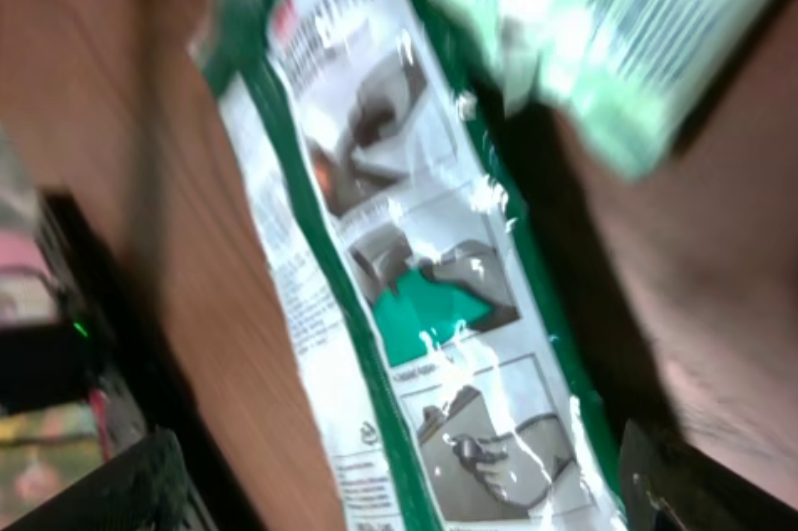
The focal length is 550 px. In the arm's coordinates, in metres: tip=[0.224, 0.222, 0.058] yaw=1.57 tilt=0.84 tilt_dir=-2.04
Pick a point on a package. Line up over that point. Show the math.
Package: pixel (614, 44)
Going straight down, the gripper lands at: (541, 406)
Offset right in the image ~ 0.014 m
Offset up in the image ~ 0.082 m
Image right, in the arm's axes = (cos(yaw), sin(yaw)) = (cos(1.57), sin(1.57)) = (0.001, 1.000)
Image up, in the arm's axes = (-sin(yaw), cos(yaw)) = (-1.000, 0.001)
Move = offset right * image right + offset up * image up = 0.014 * (0.001, 1.000) + 0.082 * (-1.000, 0.001) = (-0.082, 0.014) m
New position = tip + move = (0.224, 0.222) + (-0.082, 0.014) = (0.142, 0.236) m
Distance to move = sqrt((-0.082)**2 + 0.014**2) = 0.083 m
Lined up before the move (within 0.02 m)? 0.083 >= 0.02, so no
